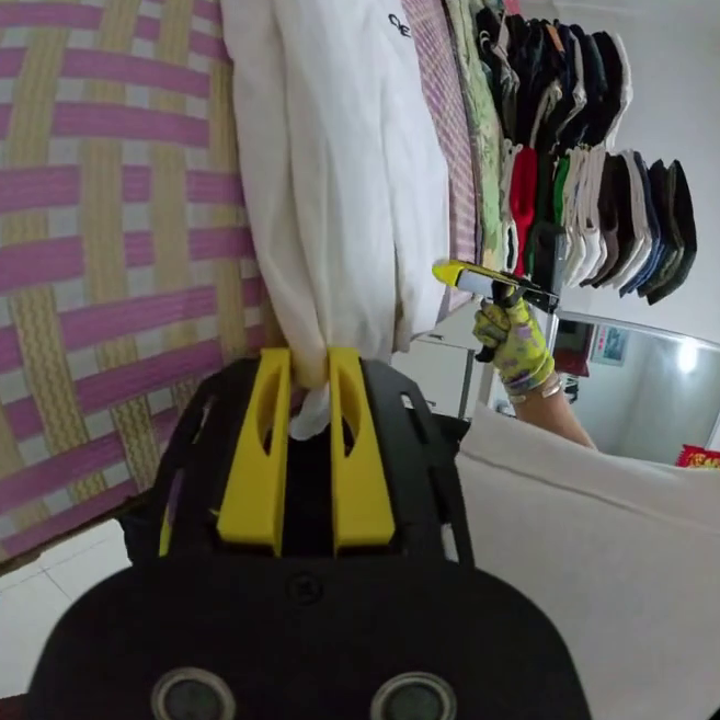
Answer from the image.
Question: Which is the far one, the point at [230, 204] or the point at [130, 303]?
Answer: The point at [230, 204]

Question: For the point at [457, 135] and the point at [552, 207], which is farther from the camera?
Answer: The point at [552, 207]

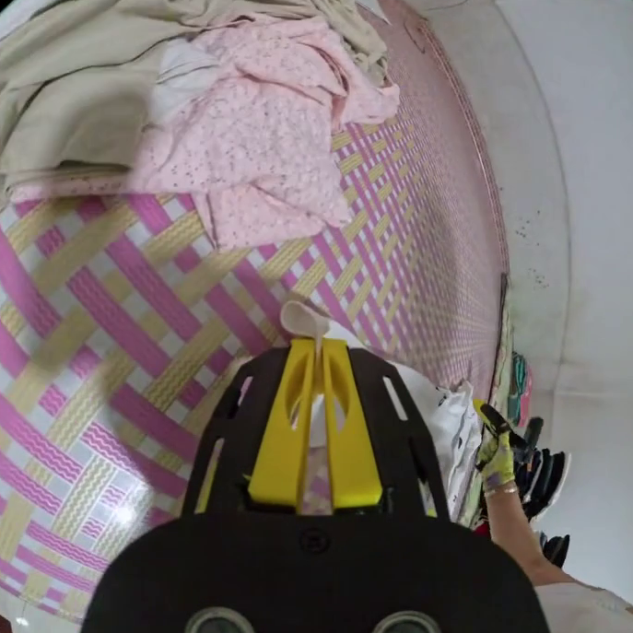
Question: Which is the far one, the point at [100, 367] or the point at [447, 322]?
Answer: The point at [447, 322]

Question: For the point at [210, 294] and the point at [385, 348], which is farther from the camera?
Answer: The point at [385, 348]

